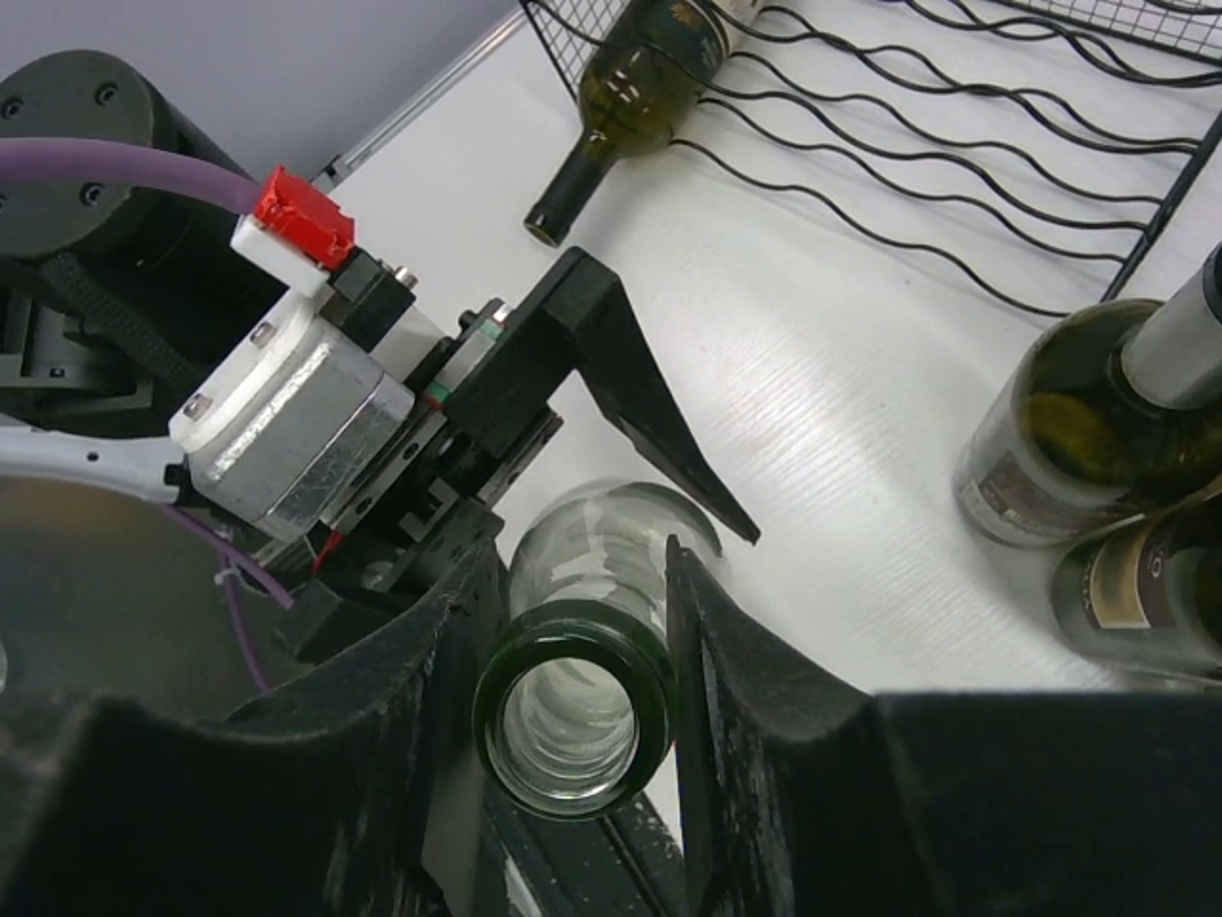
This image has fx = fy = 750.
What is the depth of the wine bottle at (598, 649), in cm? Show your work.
Physical span ~ 2.5 cm
Opposite edges: (506, 626), (671, 668)
Span in pixels = sqrt((671 - 506)**2 + (668 - 626)**2) = 170 px
Distance = focal length * physical span / span in pixels = 750 * 2.5 / 170 = 11.0 cm
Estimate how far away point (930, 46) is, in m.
0.502
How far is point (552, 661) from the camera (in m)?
0.111
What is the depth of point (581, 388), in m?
0.526
